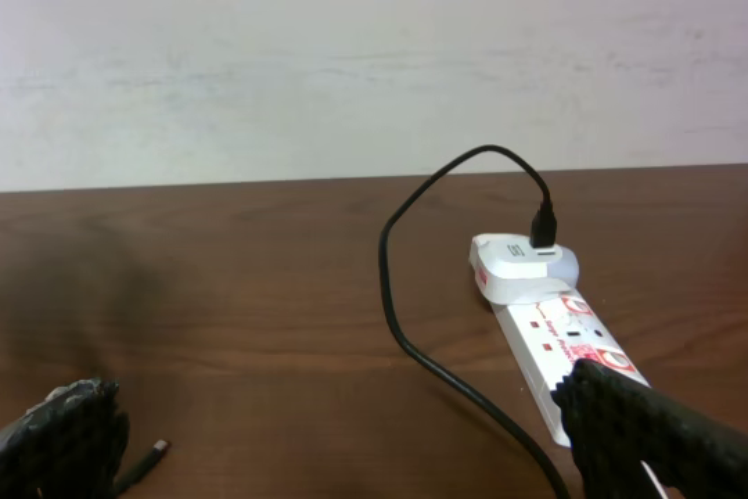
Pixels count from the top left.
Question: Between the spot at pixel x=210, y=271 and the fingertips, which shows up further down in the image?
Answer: The fingertips.

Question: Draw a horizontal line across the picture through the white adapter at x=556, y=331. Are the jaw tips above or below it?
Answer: Below.

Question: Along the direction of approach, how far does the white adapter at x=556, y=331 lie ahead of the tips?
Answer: 175mm.

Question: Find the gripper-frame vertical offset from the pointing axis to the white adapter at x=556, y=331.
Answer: Down: 102mm.

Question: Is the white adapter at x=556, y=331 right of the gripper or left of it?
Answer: Right.

